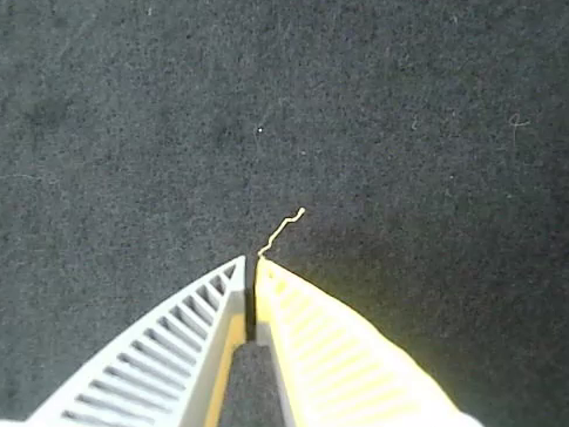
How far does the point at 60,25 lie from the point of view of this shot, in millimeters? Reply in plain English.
Along the camera's viewing axis, the point at 60,25 is 172 mm out.
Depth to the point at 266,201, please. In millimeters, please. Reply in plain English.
From the lens, the point at 266,201 is about 152 mm away.
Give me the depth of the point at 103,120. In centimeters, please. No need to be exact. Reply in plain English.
The distance between the lens and the point at 103,120 is 17 cm.
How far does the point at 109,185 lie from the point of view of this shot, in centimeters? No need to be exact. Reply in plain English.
The point at 109,185 lies at roughly 16 cm from the camera.
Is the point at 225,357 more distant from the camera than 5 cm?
Yes
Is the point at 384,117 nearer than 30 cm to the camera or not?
Yes
